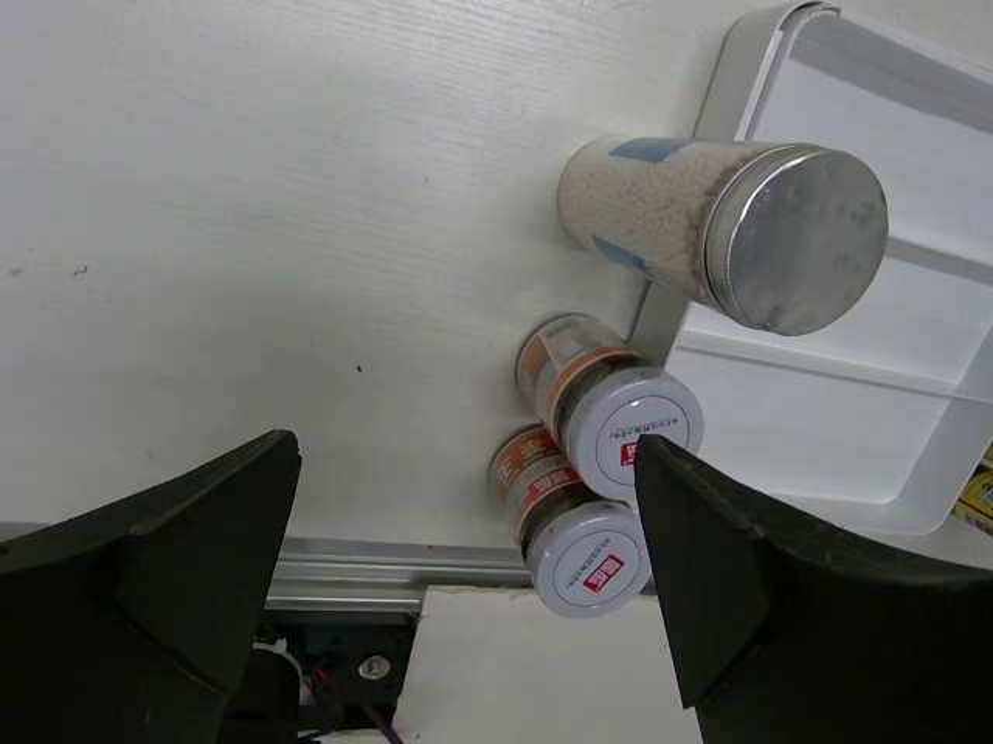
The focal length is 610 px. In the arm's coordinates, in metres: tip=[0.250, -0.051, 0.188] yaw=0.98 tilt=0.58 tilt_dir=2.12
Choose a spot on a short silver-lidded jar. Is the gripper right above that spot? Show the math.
Short silver-lidded jar: pixel (767, 231)
Where the gripper would land: (385, 291)
Error right in the picture ≈ 0.098 m
Error up in the picture ≈ 0.045 m
Picture right, in the arm's axes = (cos(yaw), sin(yaw)) = (cos(0.98), sin(0.98)) = (0.557, 0.830)
Picture up, in the arm's axes = (-sin(yaw), cos(yaw)) = (-0.830, 0.557)
Move = error right × picture right + error up × picture up = 0.098 × (0.557, 0.830) + 0.045 × (-0.830, 0.557) = (0.017, 0.106) m
Target = tip + move = (0.250, -0.051) + (0.017, 0.106) = (0.267, 0.055) m
Length of the move = √(0.017² + 0.106²) = 0.107 m
Lined up (within 0.02 m)? 0.107 ≥ 0.02, so no
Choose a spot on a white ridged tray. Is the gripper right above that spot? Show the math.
White ridged tray: pixel (860, 419)
Where the gripper would land: (385, 291)
Error right in the picture ≈ 0.315 m
Error up in the picture ≈ -0.105 m
Picture right, in the arm's axes = (cos(yaw), sin(yaw)) = (cos(0.98), sin(0.98)) = (0.557, 0.830)
Picture up, in the arm's axes = (-sin(yaw), cos(yaw)) = (-0.830, 0.557)
Move = error right × picture right + error up × picture up = 0.315 × (0.557, 0.830) + (-0.105) × (-0.830, 0.557) = (0.263, 0.203) m
Target = tip + move = (0.250, -0.051) + (0.263, 0.203) = (0.513, 0.152) m
Length of the move = √(0.263² + 0.203²) = 0.332 m
Lined up (within 0.02 m)? 0.332 ≥ 0.02, so no
